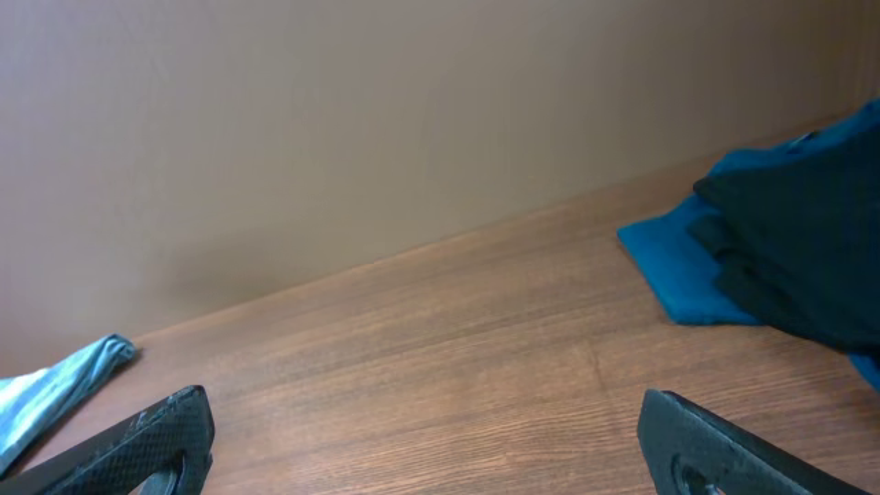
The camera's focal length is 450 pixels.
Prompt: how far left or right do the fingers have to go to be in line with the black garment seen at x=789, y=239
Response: Right: 24.6 centimeters.

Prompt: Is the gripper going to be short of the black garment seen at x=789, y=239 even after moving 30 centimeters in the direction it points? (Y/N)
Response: N.

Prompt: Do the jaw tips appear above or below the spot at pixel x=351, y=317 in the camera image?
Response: Below.

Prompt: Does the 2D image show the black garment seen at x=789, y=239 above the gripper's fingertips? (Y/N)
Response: Y.

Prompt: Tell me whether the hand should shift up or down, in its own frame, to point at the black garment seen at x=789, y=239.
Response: Down.

